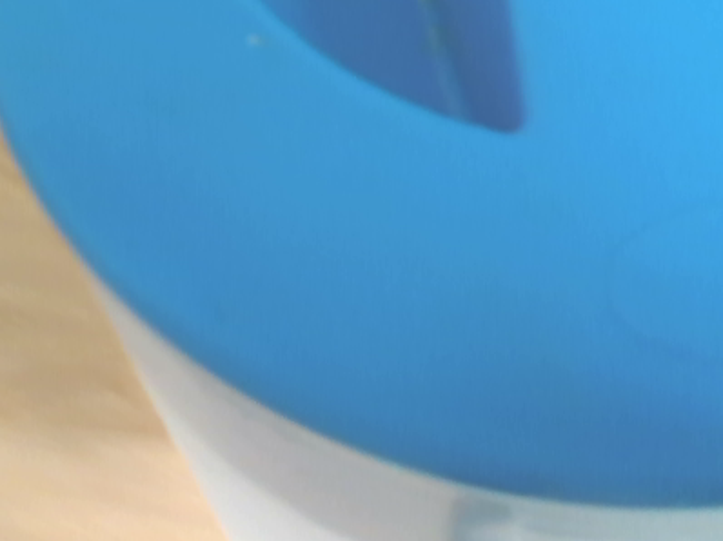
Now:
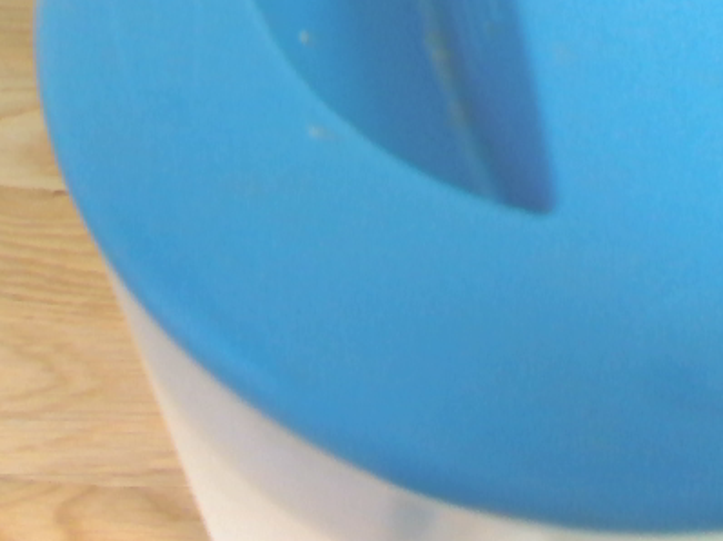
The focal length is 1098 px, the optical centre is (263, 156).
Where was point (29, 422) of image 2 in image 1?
out of view
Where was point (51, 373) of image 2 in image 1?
out of view
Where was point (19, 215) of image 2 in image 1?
out of view
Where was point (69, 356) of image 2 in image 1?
out of view
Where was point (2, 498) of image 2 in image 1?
out of view
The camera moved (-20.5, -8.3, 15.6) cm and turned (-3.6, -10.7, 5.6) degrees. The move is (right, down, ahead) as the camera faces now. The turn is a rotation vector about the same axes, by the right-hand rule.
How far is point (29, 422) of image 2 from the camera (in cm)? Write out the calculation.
Same point in image 1: out of view, so can't triangulate
Estimated depth ≈ 33.6 cm
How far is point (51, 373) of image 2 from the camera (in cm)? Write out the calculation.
Same point in image 1: out of view, so can't triangulate
Estimated depth ≈ 34.5 cm
